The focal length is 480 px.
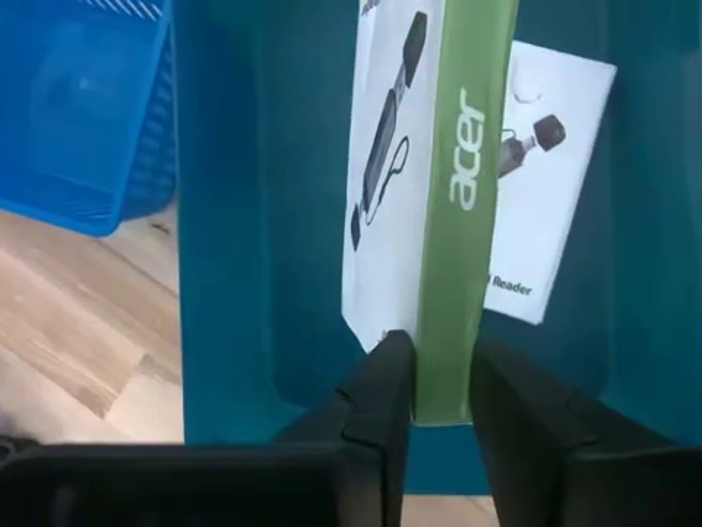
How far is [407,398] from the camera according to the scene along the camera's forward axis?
0.272 feet

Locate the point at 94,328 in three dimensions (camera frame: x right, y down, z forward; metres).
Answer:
(-0.135, 0.035, 0.263)

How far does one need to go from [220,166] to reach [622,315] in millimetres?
187

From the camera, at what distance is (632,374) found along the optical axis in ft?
0.622

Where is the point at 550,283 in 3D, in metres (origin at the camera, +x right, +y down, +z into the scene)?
(0.089, 0.009, 0.202)

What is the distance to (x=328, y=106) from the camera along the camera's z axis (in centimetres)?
23.6

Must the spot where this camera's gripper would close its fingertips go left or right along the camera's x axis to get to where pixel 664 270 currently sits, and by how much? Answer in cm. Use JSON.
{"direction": "right", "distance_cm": 9.7}

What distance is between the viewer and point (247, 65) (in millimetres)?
232

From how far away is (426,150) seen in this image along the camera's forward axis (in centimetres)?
9.5

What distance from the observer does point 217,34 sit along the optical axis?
0.675 feet

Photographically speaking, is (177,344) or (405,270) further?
(177,344)

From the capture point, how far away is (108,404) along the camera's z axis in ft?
0.861

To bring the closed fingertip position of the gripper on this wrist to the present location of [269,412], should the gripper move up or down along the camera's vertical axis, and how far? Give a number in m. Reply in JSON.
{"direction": "down", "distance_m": 0.054}

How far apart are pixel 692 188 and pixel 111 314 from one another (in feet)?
0.892

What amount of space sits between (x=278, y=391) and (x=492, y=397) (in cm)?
17.6

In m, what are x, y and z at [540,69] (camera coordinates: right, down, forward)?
(0.083, -0.085, 0.199)

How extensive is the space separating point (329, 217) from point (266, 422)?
0.103 m

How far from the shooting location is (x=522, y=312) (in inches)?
8.02

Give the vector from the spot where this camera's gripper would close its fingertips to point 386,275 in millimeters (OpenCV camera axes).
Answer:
(-12, -16, 10)

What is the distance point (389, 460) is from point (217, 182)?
0.165 meters

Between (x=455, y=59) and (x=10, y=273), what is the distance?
0.276 metres

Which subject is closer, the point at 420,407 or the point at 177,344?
the point at 420,407

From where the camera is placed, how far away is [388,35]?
4.66 inches

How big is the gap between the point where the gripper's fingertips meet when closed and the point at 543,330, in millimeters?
132

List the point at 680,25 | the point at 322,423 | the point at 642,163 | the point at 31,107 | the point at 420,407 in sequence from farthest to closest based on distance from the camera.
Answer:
the point at 31,107 → the point at 642,163 → the point at 680,25 → the point at 420,407 → the point at 322,423

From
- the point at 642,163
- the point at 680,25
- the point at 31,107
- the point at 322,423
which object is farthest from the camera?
the point at 31,107

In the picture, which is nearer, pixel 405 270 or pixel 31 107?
pixel 405 270
